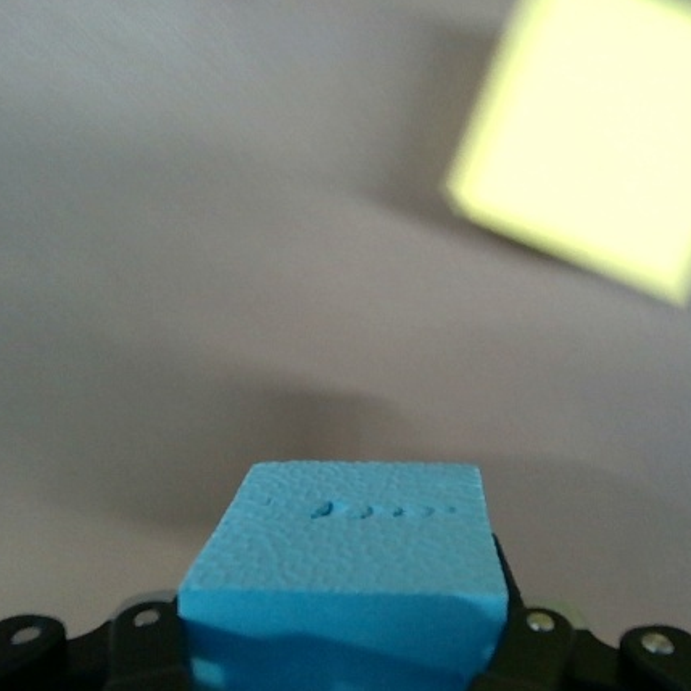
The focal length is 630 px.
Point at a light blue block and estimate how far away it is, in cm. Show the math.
Pixel: (347, 579)
Edge pixels: (179, 592), (506, 592)
Apparent span = 506 - 179 = 327 px
True span ~ 5.9 cm
Depth = focal length * true span / apparent span = 630 * 5.9 / 327 = 11.4 cm
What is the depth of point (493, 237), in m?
0.216
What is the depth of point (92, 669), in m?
0.107
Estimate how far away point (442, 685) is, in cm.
11.4
